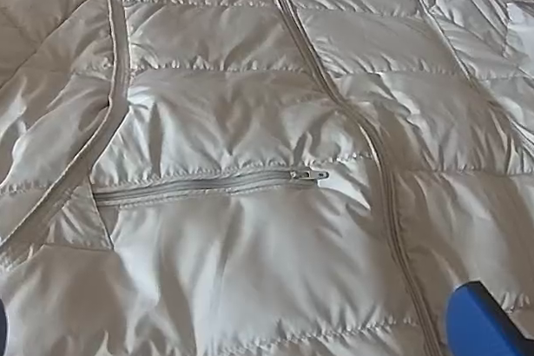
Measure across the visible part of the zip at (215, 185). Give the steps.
Real size ≈ 12.8 cm
Opposite edges: (94, 198), (327, 174)
Size in pixels = √((327 - 94)² + (198 - 174)²) = 234 px
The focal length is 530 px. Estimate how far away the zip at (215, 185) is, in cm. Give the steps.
Depth = focal length · real size / size in pixels = 530 · 12.8 / 234 = 29.0 cm
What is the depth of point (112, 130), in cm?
29.7
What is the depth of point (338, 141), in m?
0.307
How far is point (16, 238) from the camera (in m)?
0.249
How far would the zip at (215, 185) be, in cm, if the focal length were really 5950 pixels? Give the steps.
Depth = focal length · real size / size in pixels = 5950 · 12.8 / 234 = 325.5 cm
